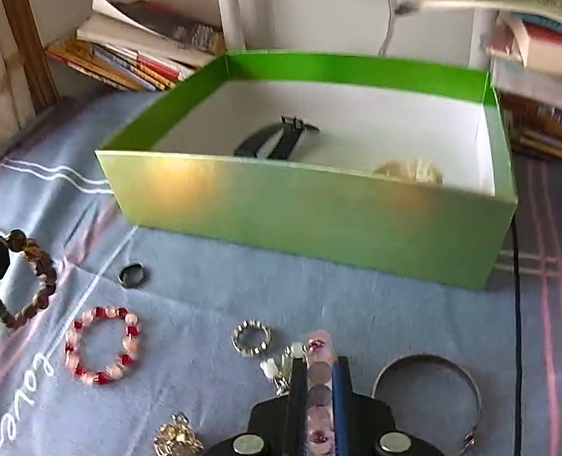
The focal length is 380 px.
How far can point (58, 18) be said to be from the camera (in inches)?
20.18

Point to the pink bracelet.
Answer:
(320, 397)

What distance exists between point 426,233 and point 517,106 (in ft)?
0.75

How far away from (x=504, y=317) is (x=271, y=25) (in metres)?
0.54

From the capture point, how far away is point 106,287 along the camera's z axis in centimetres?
25.7

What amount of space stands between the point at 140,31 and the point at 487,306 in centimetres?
52.0

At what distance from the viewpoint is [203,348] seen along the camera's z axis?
0.21 meters

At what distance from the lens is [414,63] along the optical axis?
318 millimetres

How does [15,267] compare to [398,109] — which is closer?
[15,267]

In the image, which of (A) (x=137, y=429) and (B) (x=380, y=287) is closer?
(A) (x=137, y=429)

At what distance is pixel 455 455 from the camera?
143mm

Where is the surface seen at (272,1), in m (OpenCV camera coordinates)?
(-0.022, -0.356, 0.522)

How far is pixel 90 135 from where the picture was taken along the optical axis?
0.45 metres

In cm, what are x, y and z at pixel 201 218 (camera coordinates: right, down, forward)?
(-5.5, -0.8, 26.2)

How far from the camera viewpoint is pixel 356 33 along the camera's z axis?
51.4 centimetres

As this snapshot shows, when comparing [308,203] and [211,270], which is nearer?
[308,203]

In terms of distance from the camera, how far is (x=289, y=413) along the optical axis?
0.282ft

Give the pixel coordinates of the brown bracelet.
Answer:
(30, 279)

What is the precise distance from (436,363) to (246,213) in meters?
0.14
